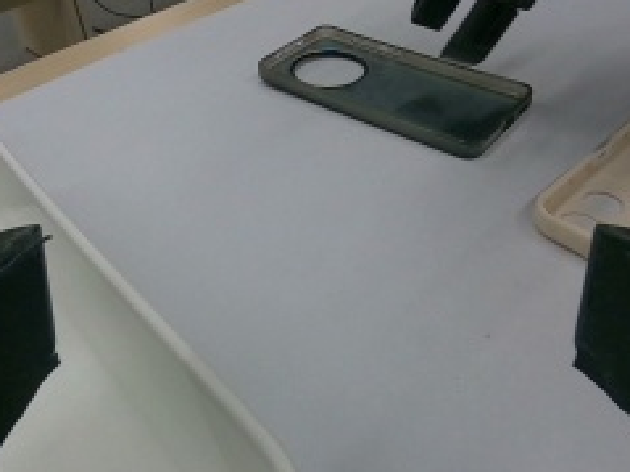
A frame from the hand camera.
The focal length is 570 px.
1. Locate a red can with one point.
Not found.
